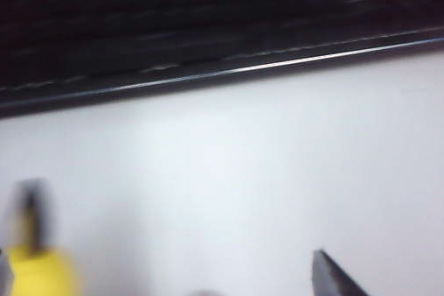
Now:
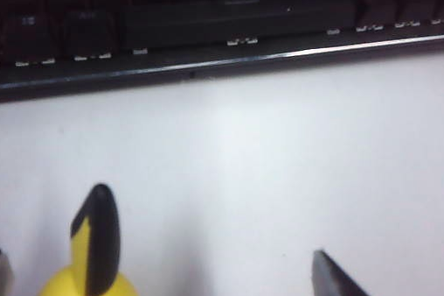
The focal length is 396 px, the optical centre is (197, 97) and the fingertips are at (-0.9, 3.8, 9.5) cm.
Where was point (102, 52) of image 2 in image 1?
[38, 81]
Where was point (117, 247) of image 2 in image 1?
[52, 222]
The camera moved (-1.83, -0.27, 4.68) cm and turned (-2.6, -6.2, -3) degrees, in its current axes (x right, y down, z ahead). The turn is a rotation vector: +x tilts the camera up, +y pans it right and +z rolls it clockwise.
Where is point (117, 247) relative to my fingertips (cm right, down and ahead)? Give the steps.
Same point in image 1: (52, 222)
Lens distortion: small
Without the rotation = (52, 222) rotated by (2.6, 6.2, 3) degrees = (95, 192)
Parallax in y = 192 - 247 = -55 px
Pixels from centre = 192 - 97 = 95 px
Depth = (focal length * move down - pixels from centre * move ahead) / parallax = (396 * (-0.27) - 95 * 4.68) / (-55) = (-106.92 - 444.6) / (-55) = -551.52 / (-55) = 10.0 cm
Right of the camera = (x - centre x) * depth / focal length = (117 - 197) * 10.0 / 396 = -2.0 cm
Down from the camera = (y - centre y) * depth / focal length = (247 - 97) * 10.0 / 396 = 3.8 cm
From the fingertips = (right, down, depth) - fingertips = (-2.0, 3.8, 10.0) - (-0.9, 3.8, 9.5) = (-1.1, 0.0, 0.5) cm
Between the fingers? yes
